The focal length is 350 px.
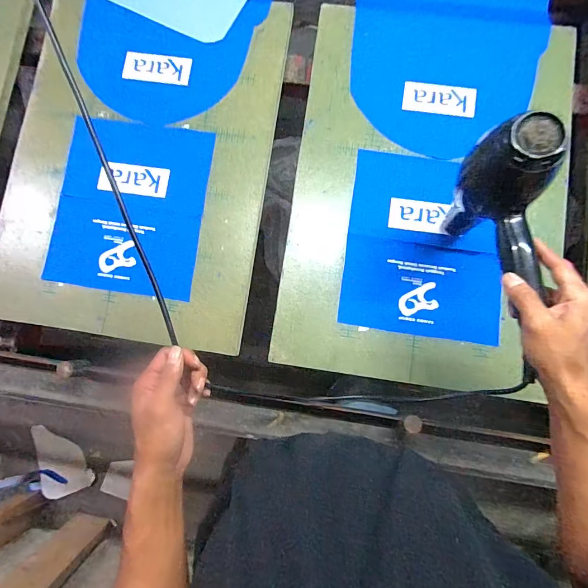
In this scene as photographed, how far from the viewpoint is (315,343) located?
560 mm

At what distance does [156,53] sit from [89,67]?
122 mm

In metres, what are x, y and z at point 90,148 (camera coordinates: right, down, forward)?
(-0.366, -0.259, 0.619)

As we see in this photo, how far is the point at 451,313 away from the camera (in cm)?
57.0

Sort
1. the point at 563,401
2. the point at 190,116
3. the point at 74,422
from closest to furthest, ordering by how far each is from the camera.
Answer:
1. the point at 563,401
2. the point at 190,116
3. the point at 74,422

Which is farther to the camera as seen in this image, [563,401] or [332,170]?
[332,170]

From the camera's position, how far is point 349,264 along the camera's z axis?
580 mm

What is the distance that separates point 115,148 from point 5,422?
127.5cm

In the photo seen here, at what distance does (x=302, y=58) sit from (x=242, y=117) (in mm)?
190

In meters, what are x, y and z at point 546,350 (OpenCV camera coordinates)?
(0.241, 0.055, 0.344)

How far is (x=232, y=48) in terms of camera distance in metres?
0.637

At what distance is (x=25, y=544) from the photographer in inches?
38.57

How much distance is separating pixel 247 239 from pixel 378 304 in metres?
0.242

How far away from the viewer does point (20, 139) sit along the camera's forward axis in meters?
0.625

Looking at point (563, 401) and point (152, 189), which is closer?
point (563, 401)

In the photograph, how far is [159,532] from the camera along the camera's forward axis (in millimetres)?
318

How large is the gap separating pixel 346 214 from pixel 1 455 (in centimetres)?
155.2

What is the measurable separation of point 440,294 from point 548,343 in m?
0.237

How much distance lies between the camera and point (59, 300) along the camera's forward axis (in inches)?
22.62

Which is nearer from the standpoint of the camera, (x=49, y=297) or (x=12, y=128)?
(x=49, y=297)

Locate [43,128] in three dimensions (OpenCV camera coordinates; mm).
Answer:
(-446, -294, 612)

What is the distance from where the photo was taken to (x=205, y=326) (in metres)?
0.567

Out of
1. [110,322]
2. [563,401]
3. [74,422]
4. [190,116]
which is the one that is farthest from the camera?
[74,422]
